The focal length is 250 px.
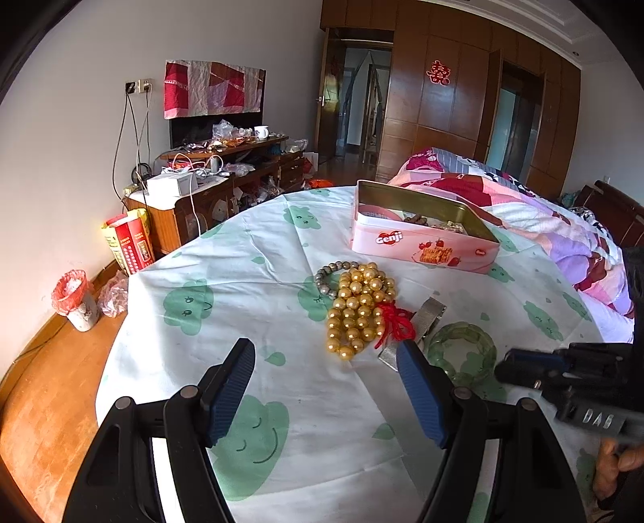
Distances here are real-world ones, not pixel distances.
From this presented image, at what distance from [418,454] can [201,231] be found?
4.213 ft

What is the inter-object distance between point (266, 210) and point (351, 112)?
4279 millimetres

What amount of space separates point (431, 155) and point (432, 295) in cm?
136.3

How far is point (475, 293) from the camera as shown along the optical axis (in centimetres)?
24.8

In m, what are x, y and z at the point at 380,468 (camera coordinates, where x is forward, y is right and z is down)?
(0.101, 0.030, 0.102)

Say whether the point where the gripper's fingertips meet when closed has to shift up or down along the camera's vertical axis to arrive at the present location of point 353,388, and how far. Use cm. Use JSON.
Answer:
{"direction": "down", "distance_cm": 3.7}

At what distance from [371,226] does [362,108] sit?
4307 millimetres

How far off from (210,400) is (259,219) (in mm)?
279

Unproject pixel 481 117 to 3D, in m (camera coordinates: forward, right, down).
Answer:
(2.058, 1.889, -1.928)

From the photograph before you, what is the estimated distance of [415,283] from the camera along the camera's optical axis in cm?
25.0

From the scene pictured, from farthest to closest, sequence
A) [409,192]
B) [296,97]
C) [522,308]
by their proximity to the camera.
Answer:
[296,97] → [409,192] → [522,308]

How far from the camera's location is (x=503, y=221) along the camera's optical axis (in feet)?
1.95

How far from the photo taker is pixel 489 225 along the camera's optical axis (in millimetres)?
406

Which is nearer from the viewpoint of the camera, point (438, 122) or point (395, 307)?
point (395, 307)

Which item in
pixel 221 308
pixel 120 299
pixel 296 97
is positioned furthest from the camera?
pixel 296 97

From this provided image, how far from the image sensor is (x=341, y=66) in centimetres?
272.1

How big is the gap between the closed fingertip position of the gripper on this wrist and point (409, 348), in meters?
0.05

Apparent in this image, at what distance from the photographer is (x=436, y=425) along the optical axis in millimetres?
63

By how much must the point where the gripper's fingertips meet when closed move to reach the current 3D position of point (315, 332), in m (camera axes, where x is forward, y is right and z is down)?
(0.057, -0.007, 0.007)

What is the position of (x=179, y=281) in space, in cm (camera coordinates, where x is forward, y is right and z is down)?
(20.2, -13.4, 0.3)

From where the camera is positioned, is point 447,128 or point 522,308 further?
point 447,128

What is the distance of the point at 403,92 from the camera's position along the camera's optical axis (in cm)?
227.5

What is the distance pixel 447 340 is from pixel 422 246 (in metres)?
0.12

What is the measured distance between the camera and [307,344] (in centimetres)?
17.7

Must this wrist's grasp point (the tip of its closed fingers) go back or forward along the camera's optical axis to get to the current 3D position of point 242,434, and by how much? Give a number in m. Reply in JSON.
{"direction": "back", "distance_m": 0.020}

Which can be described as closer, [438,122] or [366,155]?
[438,122]

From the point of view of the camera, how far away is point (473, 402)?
64 millimetres
